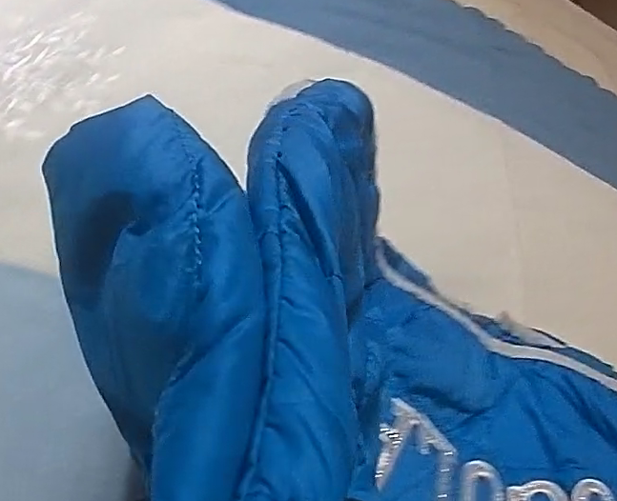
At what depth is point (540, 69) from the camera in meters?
0.739

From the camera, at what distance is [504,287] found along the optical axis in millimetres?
419

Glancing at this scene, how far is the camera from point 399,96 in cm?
52.6

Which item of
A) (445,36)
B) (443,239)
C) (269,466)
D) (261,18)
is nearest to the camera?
(269,466)

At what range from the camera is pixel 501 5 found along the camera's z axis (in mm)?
873

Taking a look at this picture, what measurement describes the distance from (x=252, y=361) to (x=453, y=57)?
0.621 metres

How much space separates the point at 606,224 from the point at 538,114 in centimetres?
15.9

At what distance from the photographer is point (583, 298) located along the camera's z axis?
45.1 cm

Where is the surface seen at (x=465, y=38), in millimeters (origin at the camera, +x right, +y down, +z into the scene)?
(203, -272, 694)

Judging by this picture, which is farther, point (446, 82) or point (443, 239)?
point (446, 82)

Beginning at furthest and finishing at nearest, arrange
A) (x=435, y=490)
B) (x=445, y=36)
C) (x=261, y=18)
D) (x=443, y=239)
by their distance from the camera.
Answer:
(x=445, y=36) > (x=261, y=18) > (x=443, y=239) > (x=435, y=490)

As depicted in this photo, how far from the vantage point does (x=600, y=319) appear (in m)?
0.443

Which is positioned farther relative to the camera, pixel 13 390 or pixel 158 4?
pixel 158 4

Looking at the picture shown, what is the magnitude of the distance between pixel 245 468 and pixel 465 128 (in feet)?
1.664

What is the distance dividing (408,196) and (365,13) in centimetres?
29.0

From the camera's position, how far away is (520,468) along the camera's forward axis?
26.7 centimetres

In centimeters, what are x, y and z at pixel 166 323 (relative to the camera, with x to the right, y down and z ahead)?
(-2.5, 1.2, 9.9)

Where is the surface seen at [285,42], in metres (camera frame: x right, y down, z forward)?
(-0.017, -0.191, 0.512)

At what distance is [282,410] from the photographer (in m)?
0.089

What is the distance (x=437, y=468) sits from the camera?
0.250 metres

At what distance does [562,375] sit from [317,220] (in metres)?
0.261

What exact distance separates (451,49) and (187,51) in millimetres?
338
